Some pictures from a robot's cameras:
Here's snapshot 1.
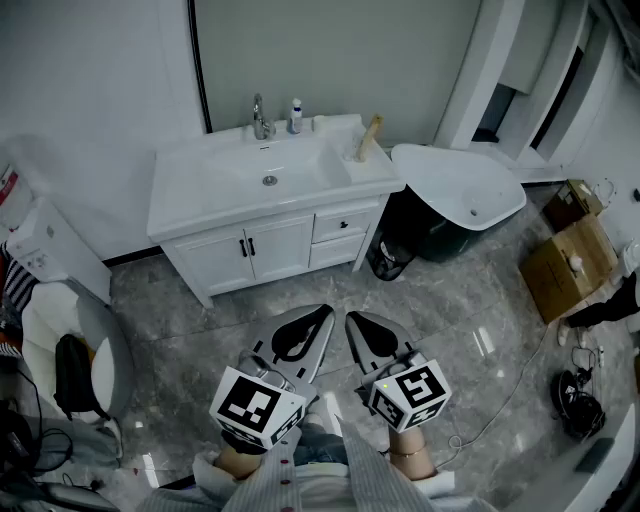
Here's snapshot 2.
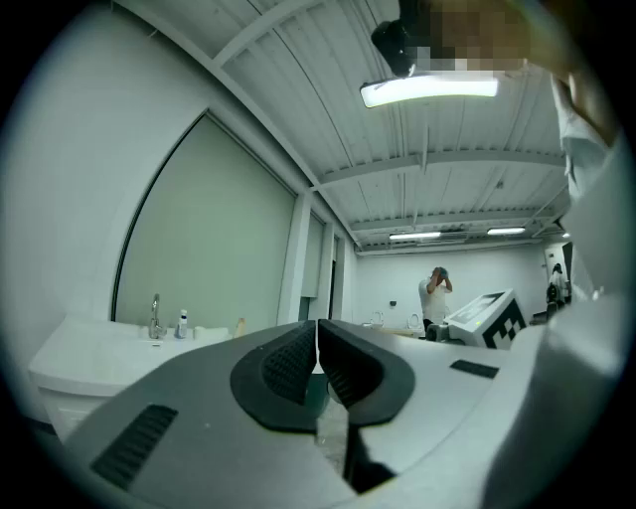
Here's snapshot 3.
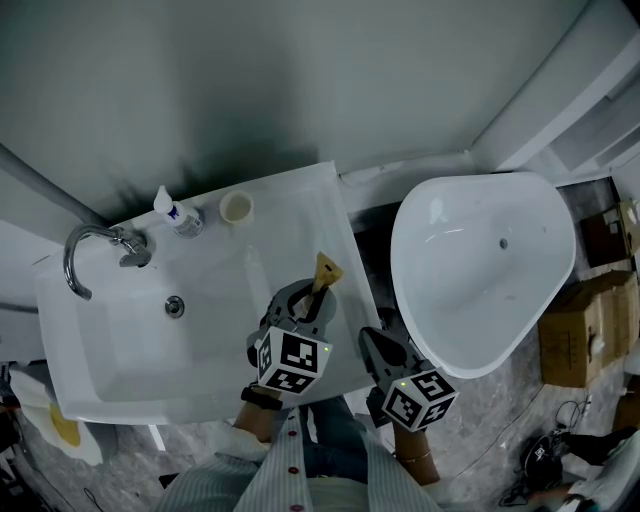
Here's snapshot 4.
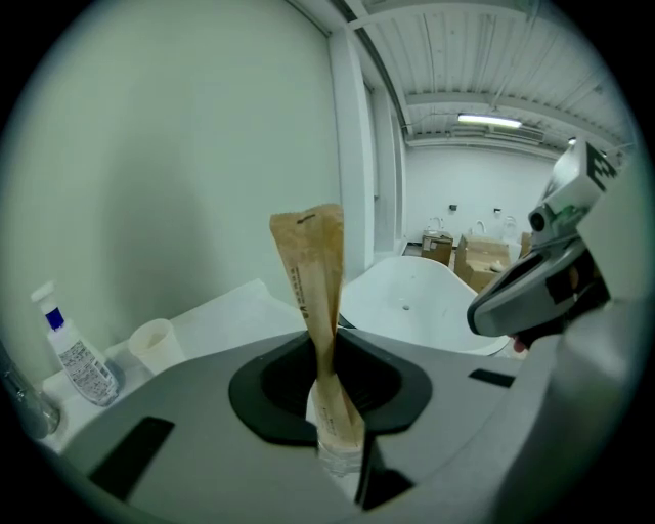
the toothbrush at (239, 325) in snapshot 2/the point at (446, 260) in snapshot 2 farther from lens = the point at (446, 260) in snapshot 2
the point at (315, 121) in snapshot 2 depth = 1.30 metres
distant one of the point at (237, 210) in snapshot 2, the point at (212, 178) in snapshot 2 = the point at (237, 210) in snapshot 2
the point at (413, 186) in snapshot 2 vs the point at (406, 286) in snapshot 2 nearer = the point at (413, 186) in snapshot 2
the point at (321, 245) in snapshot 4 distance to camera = 0.10 metres
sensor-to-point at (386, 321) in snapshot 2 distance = 3.54 metres
